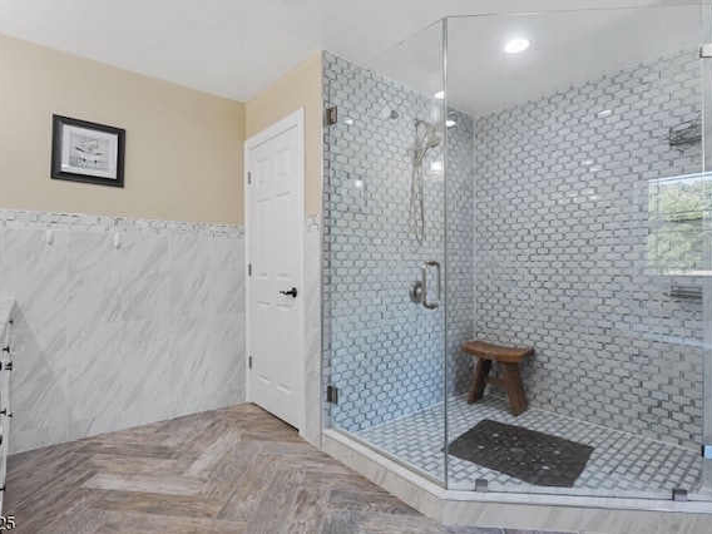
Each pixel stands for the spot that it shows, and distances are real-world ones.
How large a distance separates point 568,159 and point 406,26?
142 cm

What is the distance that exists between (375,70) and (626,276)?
2.08 metres

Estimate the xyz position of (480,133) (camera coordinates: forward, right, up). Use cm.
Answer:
(292, 91, 98)

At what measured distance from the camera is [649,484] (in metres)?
1.89

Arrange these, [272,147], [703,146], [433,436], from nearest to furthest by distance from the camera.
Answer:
1. [703,146]
2. [433,436]
3. [272,147]

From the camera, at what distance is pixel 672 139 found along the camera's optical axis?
7.72ft

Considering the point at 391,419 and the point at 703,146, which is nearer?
the point at 703,146

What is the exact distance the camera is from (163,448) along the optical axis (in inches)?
95.3

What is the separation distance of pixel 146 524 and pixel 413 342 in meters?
1.76

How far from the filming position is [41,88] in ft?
7.77

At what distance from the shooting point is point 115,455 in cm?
230

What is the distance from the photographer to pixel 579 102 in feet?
8.86

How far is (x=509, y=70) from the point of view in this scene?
8.78 feet

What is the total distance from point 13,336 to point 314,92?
2341 millimetres

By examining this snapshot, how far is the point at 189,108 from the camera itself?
2.95 m

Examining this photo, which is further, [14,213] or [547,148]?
[547,148]

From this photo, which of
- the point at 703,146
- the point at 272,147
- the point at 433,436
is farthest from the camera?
the point at 272,147

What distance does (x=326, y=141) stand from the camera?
8.28 feet

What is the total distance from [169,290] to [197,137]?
1.18 meters

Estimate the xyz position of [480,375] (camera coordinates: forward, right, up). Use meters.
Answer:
(2.88, 0.90, -0.78)

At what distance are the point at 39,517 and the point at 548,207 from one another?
3364 mm

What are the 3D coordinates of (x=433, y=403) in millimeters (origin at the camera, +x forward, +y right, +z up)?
(2775, 538, -950)

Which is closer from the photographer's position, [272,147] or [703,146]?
[703,146]
